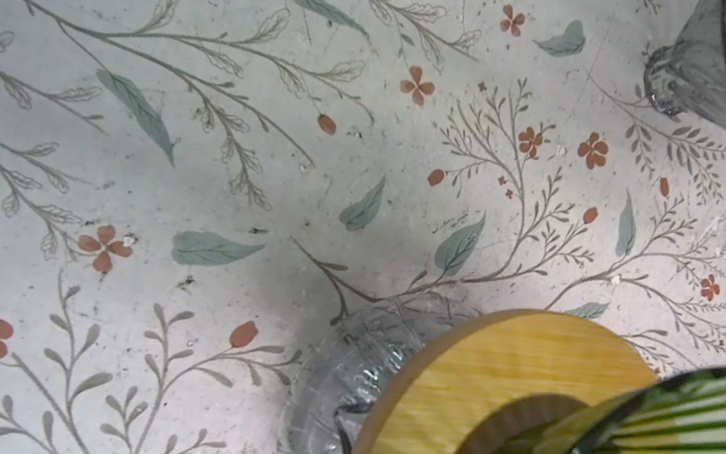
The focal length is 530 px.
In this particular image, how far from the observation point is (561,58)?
25.4 cm

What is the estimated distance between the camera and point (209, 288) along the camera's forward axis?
0.711ft

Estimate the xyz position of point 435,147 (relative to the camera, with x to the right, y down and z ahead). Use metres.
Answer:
(0.033, -0.031, 0.238)

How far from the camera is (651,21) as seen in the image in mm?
267

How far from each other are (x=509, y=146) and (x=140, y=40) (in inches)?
5.86

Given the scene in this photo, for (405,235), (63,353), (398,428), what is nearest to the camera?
(398,428)

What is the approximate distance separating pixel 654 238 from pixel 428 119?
0.136m

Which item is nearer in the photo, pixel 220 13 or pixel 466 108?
pixel 220 13

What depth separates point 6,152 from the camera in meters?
0.206

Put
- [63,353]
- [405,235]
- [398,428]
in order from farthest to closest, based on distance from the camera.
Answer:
[405,235], [63,353], [398,428]

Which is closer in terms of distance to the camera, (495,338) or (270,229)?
(495,338)

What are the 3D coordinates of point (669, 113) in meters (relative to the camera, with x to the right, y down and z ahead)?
(0.160, -0.055, 0.266)

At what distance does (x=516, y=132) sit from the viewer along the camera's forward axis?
0.813ft

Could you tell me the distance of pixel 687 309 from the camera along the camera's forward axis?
10.53 inches

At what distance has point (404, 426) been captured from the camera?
12.3 centimetres

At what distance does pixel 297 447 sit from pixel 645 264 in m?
0.193

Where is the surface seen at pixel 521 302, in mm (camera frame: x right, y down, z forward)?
(77, 34, 245)

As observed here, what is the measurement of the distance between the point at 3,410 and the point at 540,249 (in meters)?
0.218

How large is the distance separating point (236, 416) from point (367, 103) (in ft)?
0.425

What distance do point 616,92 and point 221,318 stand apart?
209 millimetres

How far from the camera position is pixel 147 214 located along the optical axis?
0.701ft

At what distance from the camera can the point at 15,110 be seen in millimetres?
207

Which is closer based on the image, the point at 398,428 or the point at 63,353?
the point at 398,428
